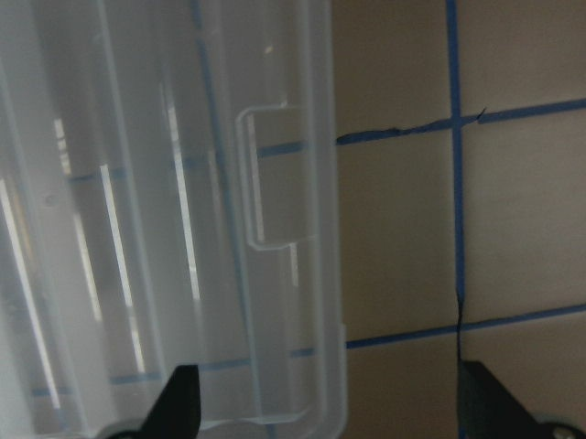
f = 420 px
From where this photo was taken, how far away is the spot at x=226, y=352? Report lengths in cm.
Approx. 46.2 centimetres.
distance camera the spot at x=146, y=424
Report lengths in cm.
Approx. 11.0 centimetres.
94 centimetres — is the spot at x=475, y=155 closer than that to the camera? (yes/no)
Yes.
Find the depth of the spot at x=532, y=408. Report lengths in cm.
Approx. 50.3 centimetres.
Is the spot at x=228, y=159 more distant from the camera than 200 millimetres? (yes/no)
Yes.
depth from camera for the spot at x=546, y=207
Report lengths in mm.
Approx. 433 millimetres.
